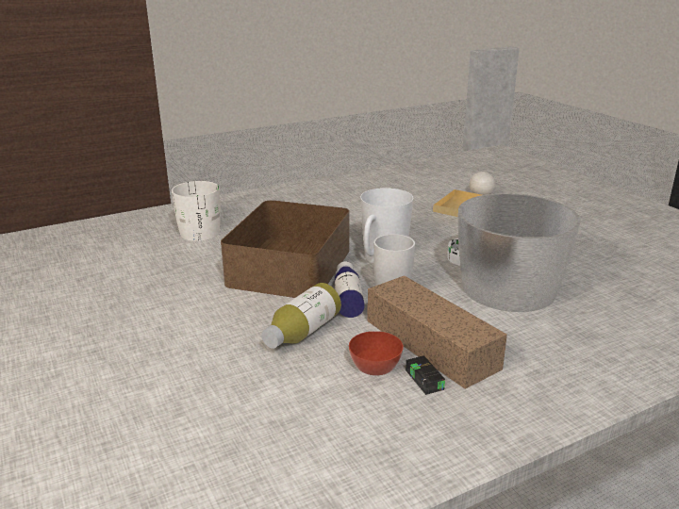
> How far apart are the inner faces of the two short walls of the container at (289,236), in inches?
approximately 8 in
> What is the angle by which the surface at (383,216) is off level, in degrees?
approximately 87°
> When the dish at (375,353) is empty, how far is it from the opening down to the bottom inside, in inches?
approximately 1 in
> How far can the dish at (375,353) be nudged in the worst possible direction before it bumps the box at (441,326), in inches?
approximately 1 in
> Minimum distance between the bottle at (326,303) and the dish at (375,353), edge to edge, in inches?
approximately 3 in
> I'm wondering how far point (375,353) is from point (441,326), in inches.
approximately 4 in
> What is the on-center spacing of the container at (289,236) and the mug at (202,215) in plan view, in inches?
approximately 10 in
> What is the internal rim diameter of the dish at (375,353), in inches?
approximately 3 in
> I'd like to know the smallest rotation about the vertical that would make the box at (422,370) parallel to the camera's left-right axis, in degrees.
approximately 68°
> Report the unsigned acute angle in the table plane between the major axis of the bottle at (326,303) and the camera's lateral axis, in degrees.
approximately 55°
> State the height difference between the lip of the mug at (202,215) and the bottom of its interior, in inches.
approximately 4 in
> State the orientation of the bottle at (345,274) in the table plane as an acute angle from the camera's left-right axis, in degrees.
approximately 86°
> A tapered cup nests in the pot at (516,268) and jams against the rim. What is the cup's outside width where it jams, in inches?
approximately 7 in
